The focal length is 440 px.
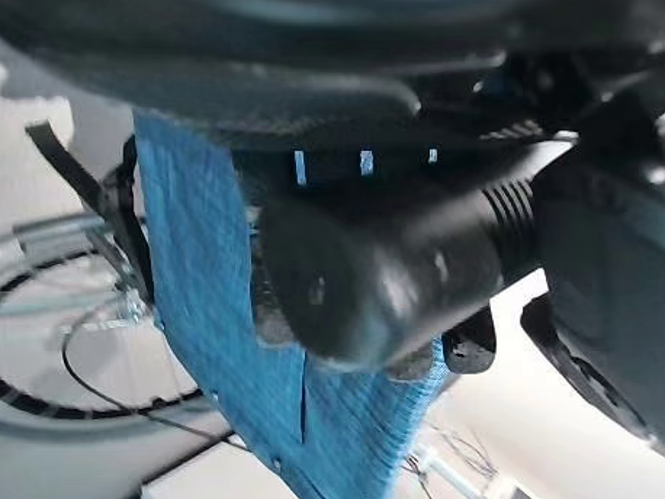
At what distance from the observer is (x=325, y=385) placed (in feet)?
0.67

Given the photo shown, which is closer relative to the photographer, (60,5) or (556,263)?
(60,5)

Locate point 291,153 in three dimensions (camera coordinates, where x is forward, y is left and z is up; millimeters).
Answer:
(98, 8, 20)

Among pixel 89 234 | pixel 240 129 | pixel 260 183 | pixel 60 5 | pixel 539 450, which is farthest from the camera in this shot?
pixel 539 450

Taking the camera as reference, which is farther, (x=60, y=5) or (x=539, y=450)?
(x=539, y=450)

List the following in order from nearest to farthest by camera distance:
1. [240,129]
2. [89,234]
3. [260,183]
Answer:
[240,129], [260,183], [89,234]

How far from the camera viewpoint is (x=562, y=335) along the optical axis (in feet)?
0.27

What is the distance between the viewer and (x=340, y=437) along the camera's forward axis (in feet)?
0.68

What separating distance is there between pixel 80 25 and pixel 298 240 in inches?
1.73

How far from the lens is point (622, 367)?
7.0cm

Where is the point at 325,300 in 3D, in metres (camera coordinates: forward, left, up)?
(0.081, 0.001, -0.010)

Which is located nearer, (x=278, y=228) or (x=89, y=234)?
(x=278, y=228)

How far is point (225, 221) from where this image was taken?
0.775 ft

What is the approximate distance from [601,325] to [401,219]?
3.9 cm

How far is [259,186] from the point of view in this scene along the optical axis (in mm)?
108

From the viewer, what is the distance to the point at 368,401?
175mm

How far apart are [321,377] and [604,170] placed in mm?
170

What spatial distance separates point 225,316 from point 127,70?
0.778ft

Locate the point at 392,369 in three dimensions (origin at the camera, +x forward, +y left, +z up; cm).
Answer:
(12.9, -1.8, -3.6)

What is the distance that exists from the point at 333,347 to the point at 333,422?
0.14 m

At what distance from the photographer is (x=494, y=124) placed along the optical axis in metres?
0.07

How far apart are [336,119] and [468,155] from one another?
28mm

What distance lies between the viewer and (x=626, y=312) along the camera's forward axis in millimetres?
65
